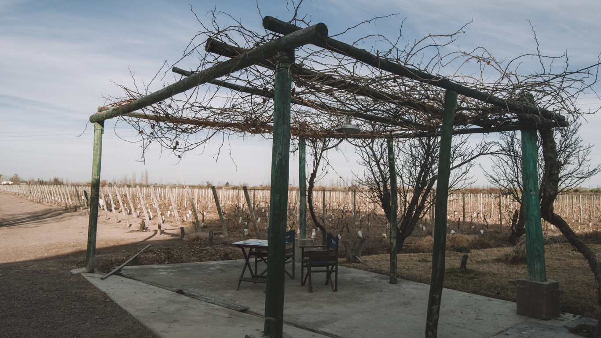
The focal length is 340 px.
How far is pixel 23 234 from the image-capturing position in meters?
12.7

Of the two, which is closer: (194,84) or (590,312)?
(194,84)

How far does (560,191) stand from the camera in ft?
24.0

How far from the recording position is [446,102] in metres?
3.15

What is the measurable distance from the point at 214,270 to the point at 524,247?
6.52 meters

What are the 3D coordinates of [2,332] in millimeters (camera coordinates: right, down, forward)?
(-2672, 1469, 3016)

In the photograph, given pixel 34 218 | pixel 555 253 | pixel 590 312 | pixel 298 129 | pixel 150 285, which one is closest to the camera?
pixel 590 312

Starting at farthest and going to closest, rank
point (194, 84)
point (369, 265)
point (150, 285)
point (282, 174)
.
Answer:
point (369, 265) > point (150, 285) > point (194, 84) > point (282, 174)

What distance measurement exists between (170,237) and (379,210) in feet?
44.1

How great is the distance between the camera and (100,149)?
217 inches

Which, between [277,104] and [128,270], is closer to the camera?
[277,104]

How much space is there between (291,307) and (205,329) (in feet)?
3.74

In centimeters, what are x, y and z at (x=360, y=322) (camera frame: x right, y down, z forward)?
(62, 159, 348)

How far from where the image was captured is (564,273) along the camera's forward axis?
6.18 metres

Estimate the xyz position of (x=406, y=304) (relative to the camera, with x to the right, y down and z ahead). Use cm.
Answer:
(130, 167, 414)

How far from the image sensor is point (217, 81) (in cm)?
368

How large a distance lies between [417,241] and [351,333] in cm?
828

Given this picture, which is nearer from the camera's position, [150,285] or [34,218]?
[150,285]

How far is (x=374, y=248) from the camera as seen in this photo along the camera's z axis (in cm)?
1034

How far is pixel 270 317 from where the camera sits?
7.66ft

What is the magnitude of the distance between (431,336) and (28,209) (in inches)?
1229

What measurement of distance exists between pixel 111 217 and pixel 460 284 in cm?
1919

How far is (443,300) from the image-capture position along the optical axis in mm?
4355
